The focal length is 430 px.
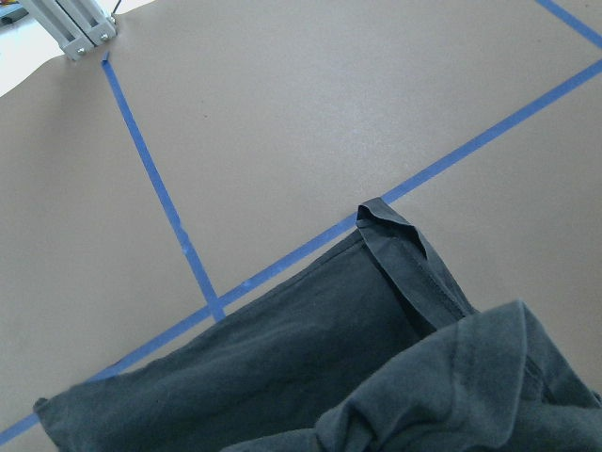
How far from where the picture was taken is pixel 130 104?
0.48 m

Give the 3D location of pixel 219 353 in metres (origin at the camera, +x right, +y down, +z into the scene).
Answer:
(-0.062, 0.097, 0.329)

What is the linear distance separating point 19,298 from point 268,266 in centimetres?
24.8

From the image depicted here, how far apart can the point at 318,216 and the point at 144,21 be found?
358 mm

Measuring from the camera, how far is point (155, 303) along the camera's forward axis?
37.4 centimetres

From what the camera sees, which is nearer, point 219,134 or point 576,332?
point 576,332

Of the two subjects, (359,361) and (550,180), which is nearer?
(359,361)

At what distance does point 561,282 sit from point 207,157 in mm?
317

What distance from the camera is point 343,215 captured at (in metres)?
0.36

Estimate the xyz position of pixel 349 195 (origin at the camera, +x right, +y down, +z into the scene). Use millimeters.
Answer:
(40, -25, 370)

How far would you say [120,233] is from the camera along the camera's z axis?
1.356 feet

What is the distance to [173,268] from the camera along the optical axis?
0.38 m

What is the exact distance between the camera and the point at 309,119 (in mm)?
412

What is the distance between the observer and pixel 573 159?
334mm

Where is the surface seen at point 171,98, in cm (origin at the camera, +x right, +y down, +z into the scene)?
(-14.1, -13.6, 46.9)

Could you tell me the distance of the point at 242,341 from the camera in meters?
0.33

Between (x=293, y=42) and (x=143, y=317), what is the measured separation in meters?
0.31

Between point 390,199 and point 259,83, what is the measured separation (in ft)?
0.63

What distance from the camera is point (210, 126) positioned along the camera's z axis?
440 millimetres

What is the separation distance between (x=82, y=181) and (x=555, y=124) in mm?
446

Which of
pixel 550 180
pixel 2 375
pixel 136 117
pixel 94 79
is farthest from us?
pixel 94 79

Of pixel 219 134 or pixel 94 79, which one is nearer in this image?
pixel 219 134

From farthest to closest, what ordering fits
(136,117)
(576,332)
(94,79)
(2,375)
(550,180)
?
(94,79), (136,117), (2,375), (550,180), (576,332)
